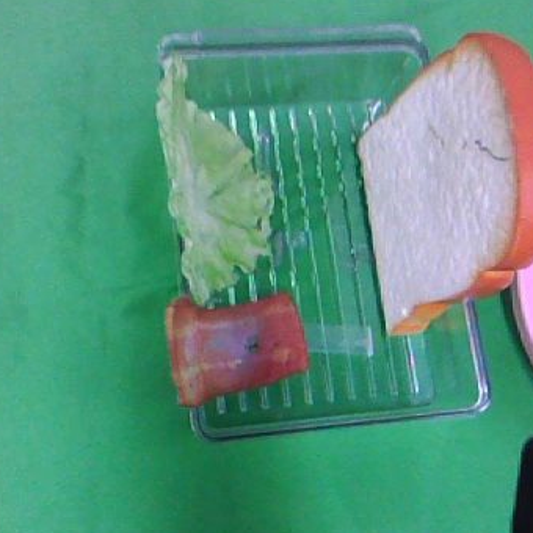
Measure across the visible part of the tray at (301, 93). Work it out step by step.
Real size ≈ 19.5 cm
Edge pixels: (308, 30), (342, 423)
Size in pixels = √((342 − 308)² + (423 − 30)²) = 394 px
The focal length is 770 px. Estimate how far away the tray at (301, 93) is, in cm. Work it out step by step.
Depth = focal length × real size ÷ size in pixels = 770 × 19.5 ÷ 394 = 38.1 cm
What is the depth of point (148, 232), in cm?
39.1
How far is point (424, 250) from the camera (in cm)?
34.5
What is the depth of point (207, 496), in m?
0.36
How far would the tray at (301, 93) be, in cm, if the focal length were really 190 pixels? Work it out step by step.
Depth = focal length × real size ÷ size in pixels = 190 × 19.5 ÷ 394 = 9.4 cm
